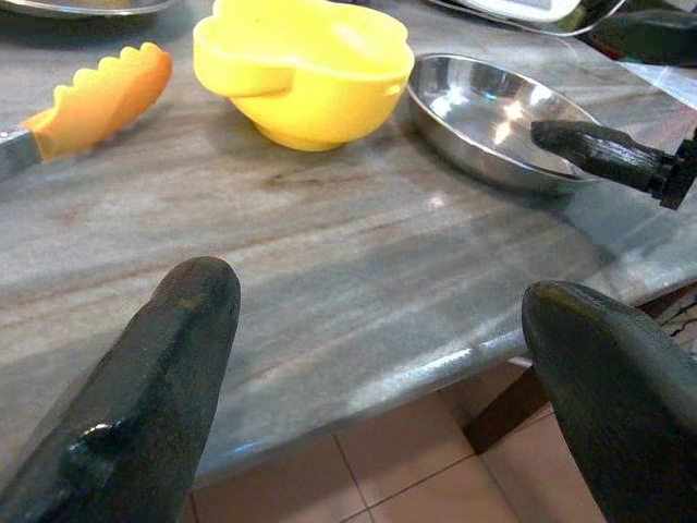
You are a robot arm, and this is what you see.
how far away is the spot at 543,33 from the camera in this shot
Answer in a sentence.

Along the camera's viewing axis, the spot at 543,33 is 54.1 centimetres out.

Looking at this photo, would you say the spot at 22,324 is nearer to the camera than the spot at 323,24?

Yes.

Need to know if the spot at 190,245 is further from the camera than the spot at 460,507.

No.

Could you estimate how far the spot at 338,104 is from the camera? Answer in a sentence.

The z-distance from the camera to the spot at 338,104 is 20.7 centimetres.

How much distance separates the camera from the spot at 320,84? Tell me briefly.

The depth of the spot at 320,84 is 19.6 centimetres.

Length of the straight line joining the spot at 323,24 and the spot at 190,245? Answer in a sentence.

The direct distance between the spot at 323,24 and the spot at 190,245 works out to 15.7 centimetres.

